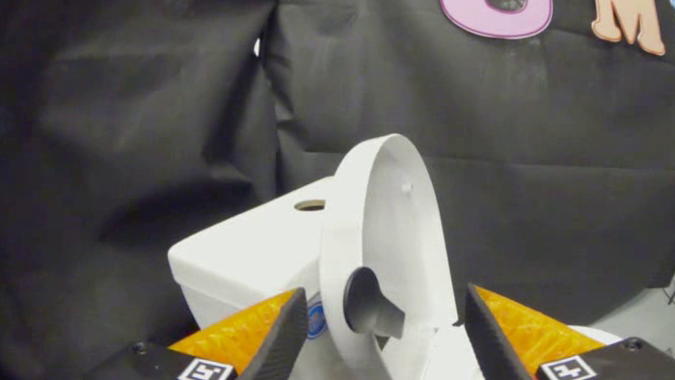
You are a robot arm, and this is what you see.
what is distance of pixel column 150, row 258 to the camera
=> Around 32 centimeters.
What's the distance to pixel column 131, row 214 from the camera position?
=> Around 31 centimeters.
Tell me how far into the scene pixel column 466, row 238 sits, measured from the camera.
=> Around 66 centimeters.
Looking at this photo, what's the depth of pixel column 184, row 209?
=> Around 39 centimeters.
